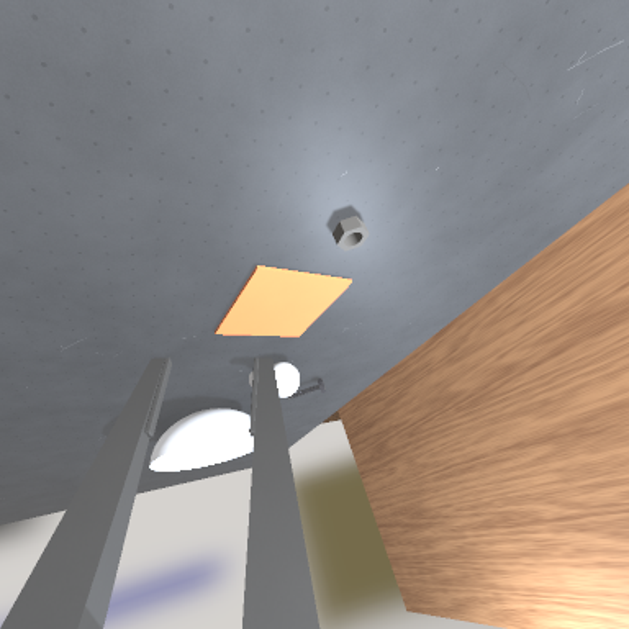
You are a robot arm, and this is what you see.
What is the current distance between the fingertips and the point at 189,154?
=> About 9.5 centimeters from the point at 189,154.
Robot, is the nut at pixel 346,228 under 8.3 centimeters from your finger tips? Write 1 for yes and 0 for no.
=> 0
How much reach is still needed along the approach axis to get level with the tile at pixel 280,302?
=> 11.7 centimeters more.
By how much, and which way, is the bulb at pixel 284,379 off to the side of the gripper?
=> Maybe 2.9 centimeters right.
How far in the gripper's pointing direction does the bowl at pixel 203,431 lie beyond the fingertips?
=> I'd say 9.9 centimeters.
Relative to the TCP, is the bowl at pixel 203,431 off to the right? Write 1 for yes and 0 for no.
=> 0
